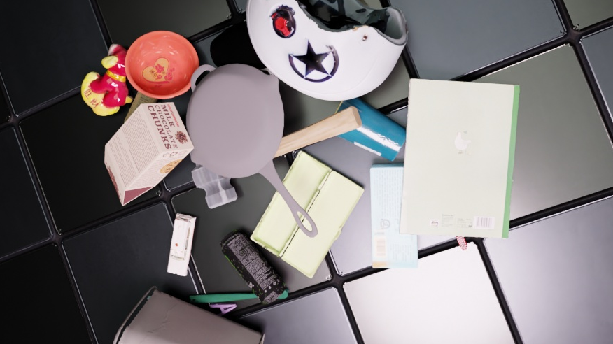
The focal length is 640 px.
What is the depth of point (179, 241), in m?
1.160
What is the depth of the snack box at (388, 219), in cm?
107.3
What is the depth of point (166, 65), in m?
1.131
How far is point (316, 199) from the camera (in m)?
1.112
